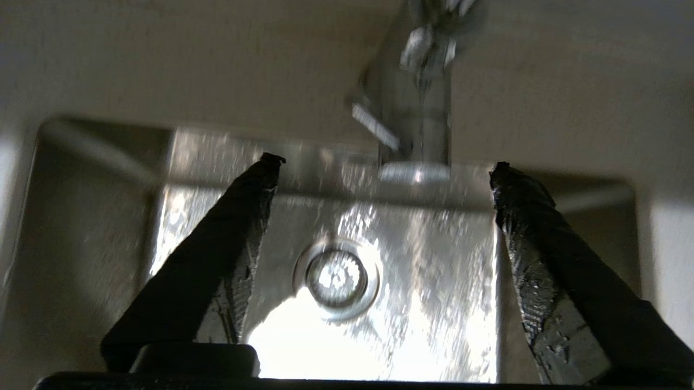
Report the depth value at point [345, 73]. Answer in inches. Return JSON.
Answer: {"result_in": 11.0}
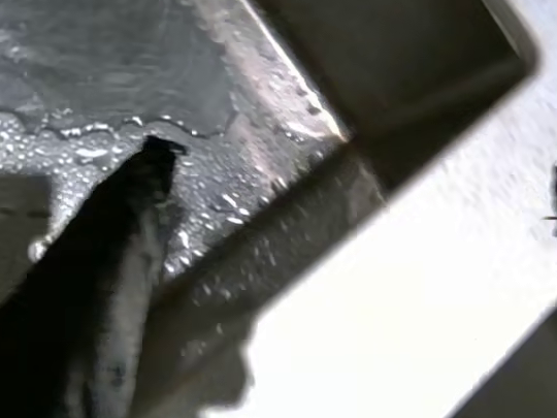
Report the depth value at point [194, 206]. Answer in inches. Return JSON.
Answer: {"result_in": 20.1}
